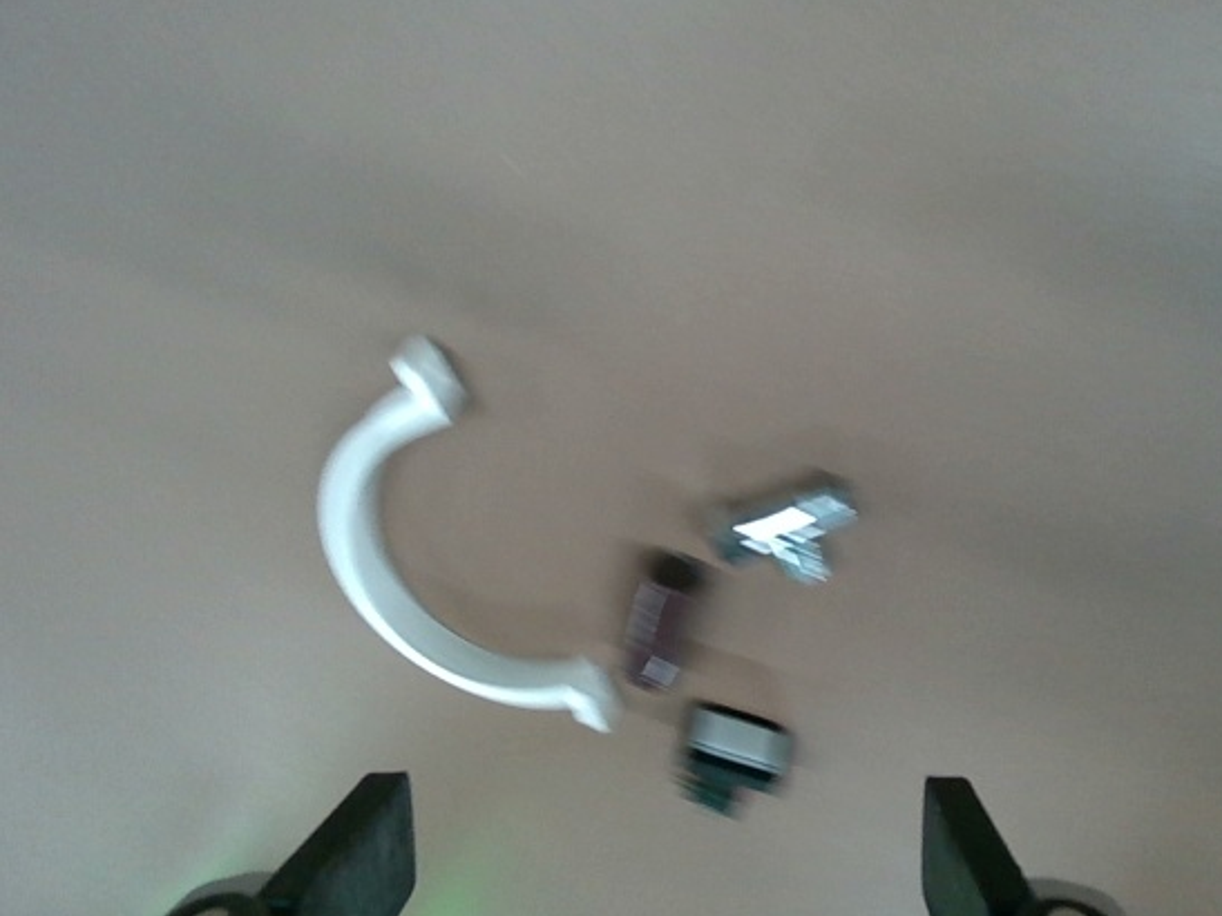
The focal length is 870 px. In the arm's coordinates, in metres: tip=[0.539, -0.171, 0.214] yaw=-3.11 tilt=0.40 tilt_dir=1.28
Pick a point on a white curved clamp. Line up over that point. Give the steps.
White curved clamp: pixel (351, 530)
Where the gripper would land: (764, 411)
Gap right in the image: about -0.190 m
Gap up in the image: about -0.060 m
Image right, in the arm's axes = (cos(yaw), sin(yaw)) = (cos(-3.11), sin(-3.11)) = (-1.000, -0.032)
Image up, in the arm's axes = (-sin(yaw), cos(yaw)) = (0.032, -1.000)
Move = gap right * image right + gap up * image up = -0.190 * (-1.000, -0.032) + (-0.060) * (0.032, -1.000) = (0.188, 0.066) m
Goal = tip + move = (0.539, -0.171) + (0.188, 0.066) = (0.727, -0.105) m
Length of the move = sqrt(0.188^2 + 0.066^2) = 0.199 m
Lined up already (within 0.02 m)? 0.199 >= 0.02, so no
